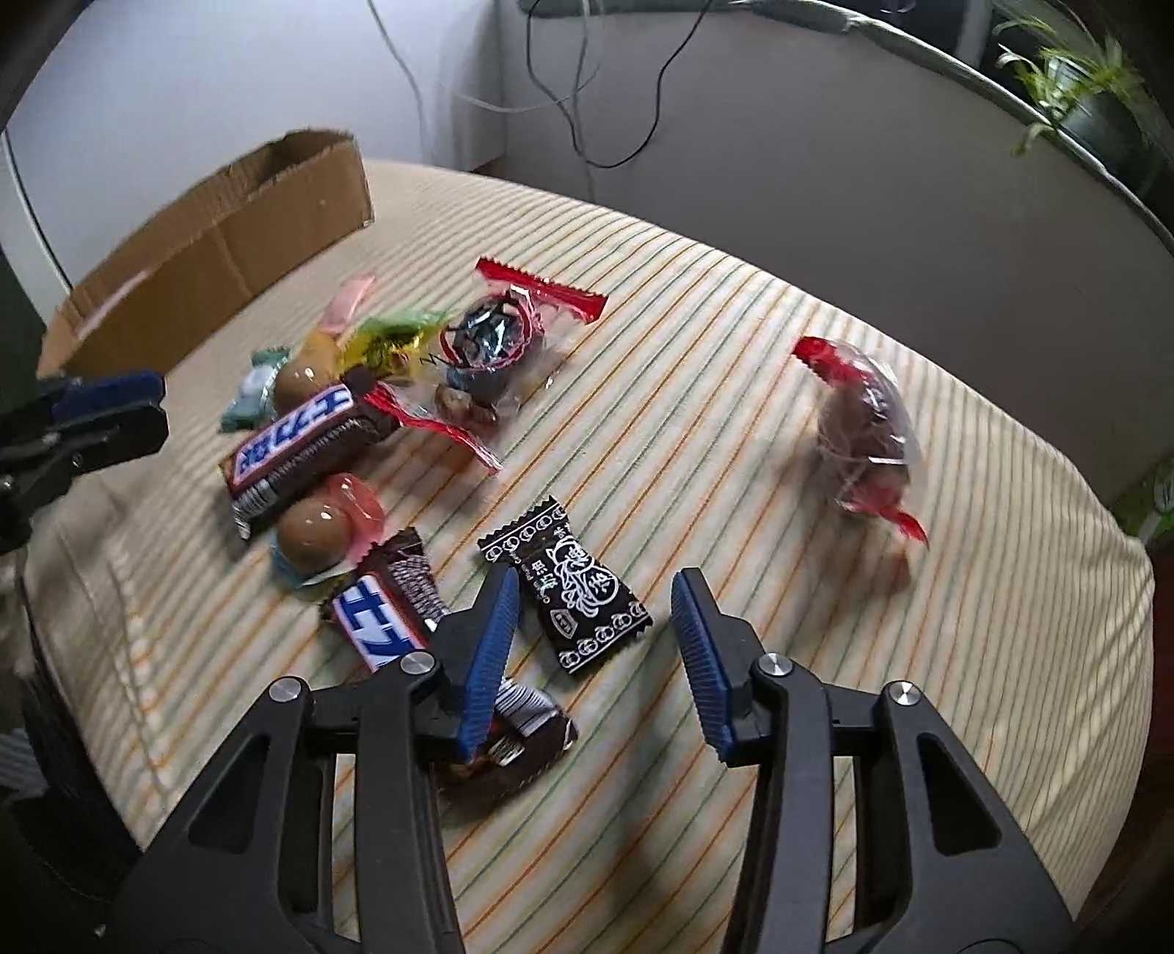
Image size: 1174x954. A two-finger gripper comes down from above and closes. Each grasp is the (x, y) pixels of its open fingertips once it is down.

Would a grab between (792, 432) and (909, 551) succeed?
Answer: No

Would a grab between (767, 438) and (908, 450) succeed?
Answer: Yes

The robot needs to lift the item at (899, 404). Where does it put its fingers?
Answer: [[792, 360], [839, 567]]

